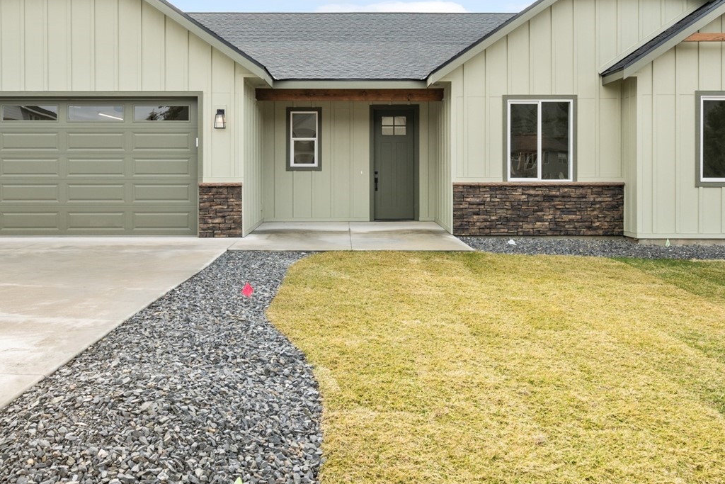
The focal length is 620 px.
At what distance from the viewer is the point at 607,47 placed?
1033cm

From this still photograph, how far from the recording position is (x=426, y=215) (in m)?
13.2

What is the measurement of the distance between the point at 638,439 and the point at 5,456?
2.92 metres

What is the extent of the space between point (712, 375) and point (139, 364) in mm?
3711

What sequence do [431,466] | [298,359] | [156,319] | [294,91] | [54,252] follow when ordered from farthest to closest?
1. [294,91]
2. [54,252]
3. [156,319]
4. [298,359]
5. [431,466]

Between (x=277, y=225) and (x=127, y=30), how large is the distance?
14.8ft

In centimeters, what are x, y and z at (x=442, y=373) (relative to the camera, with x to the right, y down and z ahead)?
(52, 84, 408)

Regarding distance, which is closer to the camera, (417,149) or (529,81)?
(529,81)

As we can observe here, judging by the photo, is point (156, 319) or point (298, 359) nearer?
point (298, 359)

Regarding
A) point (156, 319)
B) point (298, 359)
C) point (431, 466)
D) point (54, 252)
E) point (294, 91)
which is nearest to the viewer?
point (431, 466)

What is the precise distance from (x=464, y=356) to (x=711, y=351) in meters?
1.89

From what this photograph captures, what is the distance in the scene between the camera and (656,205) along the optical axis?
9813 mm

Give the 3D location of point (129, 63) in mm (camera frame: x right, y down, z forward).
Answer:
(-3852, -2983, 10376)

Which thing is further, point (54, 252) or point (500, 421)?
point (54, 252)

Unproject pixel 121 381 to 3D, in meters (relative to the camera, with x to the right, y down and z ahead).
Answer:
(-1.37, 0.78, 3.76)

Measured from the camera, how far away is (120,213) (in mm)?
10989

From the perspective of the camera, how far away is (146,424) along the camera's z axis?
315cm

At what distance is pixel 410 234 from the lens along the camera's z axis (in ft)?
36.4

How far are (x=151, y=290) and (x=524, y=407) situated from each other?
4331 millimetres

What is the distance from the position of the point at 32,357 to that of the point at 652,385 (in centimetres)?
403

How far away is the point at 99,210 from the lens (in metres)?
11.0

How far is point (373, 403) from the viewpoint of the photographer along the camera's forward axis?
359 cm

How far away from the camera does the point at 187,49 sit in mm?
10385
